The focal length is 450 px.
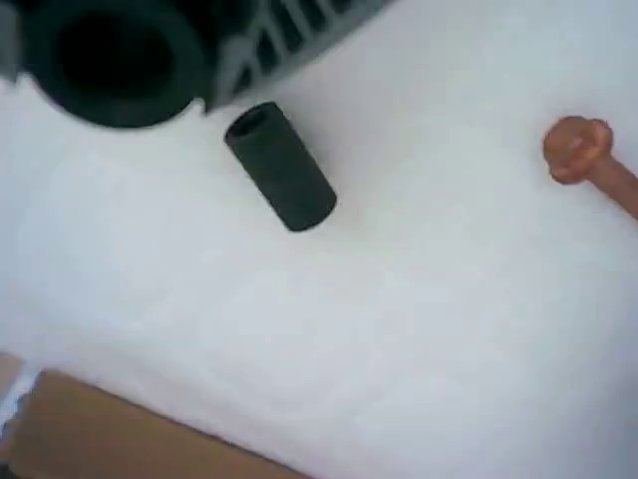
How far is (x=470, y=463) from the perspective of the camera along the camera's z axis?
9.02 inches

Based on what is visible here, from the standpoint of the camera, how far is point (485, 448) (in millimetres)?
230

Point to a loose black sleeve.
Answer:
[280,166]

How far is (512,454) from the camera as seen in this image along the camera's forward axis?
23.1cm
